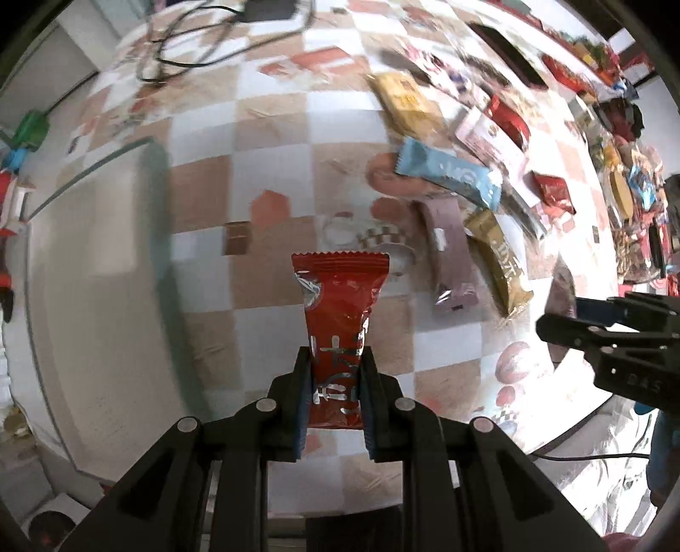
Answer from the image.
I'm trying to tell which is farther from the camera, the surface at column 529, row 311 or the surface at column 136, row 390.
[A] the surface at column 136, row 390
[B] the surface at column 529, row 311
[B] the surface at column 529, row 311
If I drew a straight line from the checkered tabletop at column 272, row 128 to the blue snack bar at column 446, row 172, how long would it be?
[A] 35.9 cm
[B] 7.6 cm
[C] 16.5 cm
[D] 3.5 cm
[C] 16.5 cm
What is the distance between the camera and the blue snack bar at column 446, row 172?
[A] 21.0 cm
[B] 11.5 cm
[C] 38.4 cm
[A] 21.0 cm
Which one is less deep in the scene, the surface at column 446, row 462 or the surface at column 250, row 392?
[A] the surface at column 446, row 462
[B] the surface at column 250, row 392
[A] the surface at column 446, row 462
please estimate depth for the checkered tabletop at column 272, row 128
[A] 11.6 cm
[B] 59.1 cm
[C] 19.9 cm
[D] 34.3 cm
[C] 19.9 cm
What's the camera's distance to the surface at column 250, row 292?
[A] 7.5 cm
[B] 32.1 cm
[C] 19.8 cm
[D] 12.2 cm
[C] 19.8 cm
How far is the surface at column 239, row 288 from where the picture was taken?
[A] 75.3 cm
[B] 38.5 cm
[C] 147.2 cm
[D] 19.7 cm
[D] 19.7 cm
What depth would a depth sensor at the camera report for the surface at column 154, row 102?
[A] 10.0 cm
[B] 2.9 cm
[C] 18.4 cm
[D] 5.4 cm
[C] 18.4 cm
